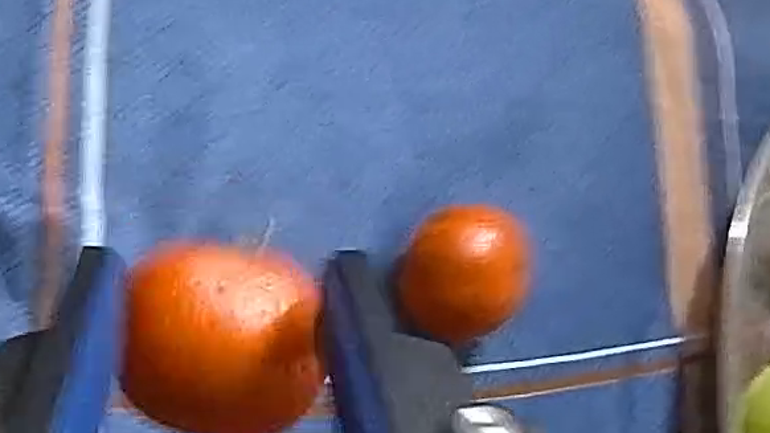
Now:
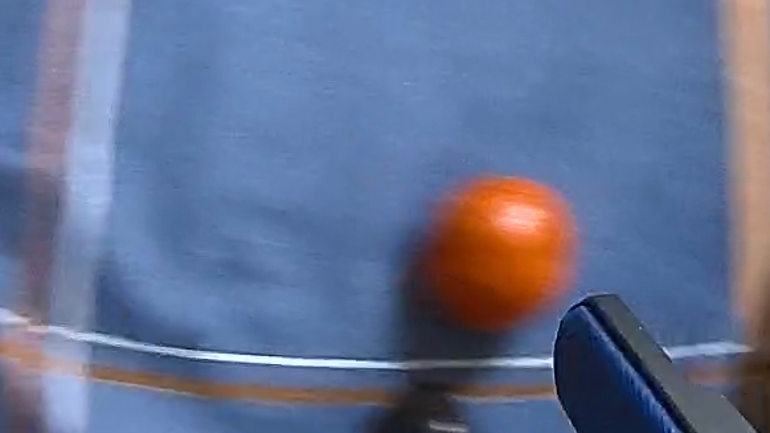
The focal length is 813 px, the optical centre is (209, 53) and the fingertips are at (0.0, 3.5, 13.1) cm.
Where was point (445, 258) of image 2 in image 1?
[420, 283]
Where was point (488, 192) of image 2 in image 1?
[453, 219]
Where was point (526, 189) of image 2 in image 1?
[485, 214]
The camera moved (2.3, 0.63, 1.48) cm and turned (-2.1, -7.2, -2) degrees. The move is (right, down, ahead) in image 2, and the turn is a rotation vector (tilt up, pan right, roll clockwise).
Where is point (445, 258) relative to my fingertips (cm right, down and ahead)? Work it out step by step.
In image 1: (420, 283)
Lens distortion: large, but it has little effect on this depth
Corrected for the turn = (420, 283) rotated by (2.1, 7.2, 2) degrees = (522, 269)
Parallax in x = 522 − 445 = 77 px
Pixels from centre = 522 − 209 = 313 px
Depth = (focal length × move right − pixels from centre × move ahead) ÷ parallax = (813 × 2.3 − 313 × 1.48) ÷ 77 = (1869.9 − 463.24) ÷ 77 = 1406.66 ÷ 77 = 18.3 cm
Right of the camera ≈ 5.6 cm
Down from the camera ≈ 4.9 cm
From the fingertips = (right, down, depth) − fingertips = (5.6, 4.9, 18.3) − (0.0, 3.5, 13.1) = (5.6, 1.4, 5.2) cm
Is that point where the fingertips would close? no
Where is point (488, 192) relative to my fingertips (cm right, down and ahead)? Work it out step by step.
In image 1: (453, 219)
Lens distortion: large, but it has little effect on this depth
Corrected for the turn = (453, 219) rotated by (2.1, 7.2, 2) degrees = (561, 206)
Parallax in x = 561 − 488 = 73 px
Pixels from centre = 561 − 209 = 352 px
Depth = (focal length × move right − pixels from centre × move ahead) ÷ parallax = (813 × 2.3 − 352 × 1.48) ÷ 73 = (1869.9 − 520.96) ÷ 73 = 1348.94 ÷ 73 = 18.5 cm
Right of the camera ≈ 6.7 cm
Down from the camera ≈ 3.3 cm
From the fingertips = (right, down, depth) − fingertips = (6.7, 3.3, 18.5) − (0.0, 3.5, 13.1) = (6.7, -0.2, 5.4) cm
Is that point where the fingertips would close? no
